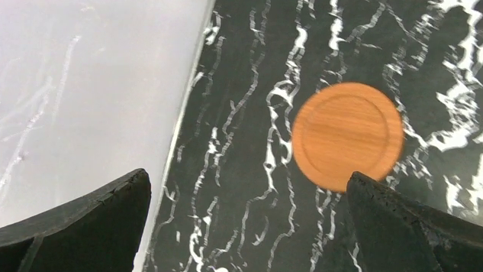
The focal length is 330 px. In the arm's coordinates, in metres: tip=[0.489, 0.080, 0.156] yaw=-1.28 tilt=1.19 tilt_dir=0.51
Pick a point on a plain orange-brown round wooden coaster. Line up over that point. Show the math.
Plain orange-brown round wooden coaster: at (347, 130)
Where the gripper would land: (330, 199)
Error right in the image ≈ 0.019 m
Error up in the image ≈ 0.054 m
Image right, in the arm's axes = (cos(yaw), sin(yaw)) = (cos(-1.28), sin(-1.28)) = (0.287, -0.958)
Image up, in the arm's axes = (-sin(yaw), cos(yaw)) = (0.958, 0.287)
Move = error right × image right + error up × image up = 0.019 × (0.287, -0.958) + 0.054 × (0.958, 0.287) = (0.057, -0.003) m
Target = tip + move = (0.489, 0.080) + (0.057, -0.003) = (0.546, 0.077) m
Length of the move = √(0.057² + (-0.003)²) = 0.057 m
Already lined up (within 0.02 m)? 0.057 ≥ 0.02, so no
